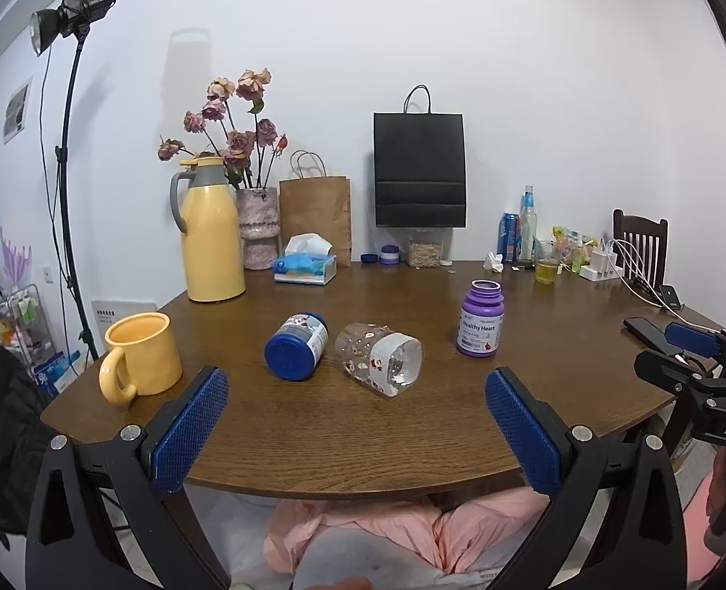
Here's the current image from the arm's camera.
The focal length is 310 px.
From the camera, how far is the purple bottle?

around 383 millimetres

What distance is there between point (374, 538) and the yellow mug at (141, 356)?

around 353 millimetres

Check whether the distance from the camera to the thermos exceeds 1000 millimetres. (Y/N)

N

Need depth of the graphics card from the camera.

not in this picture

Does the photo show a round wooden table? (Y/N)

Y

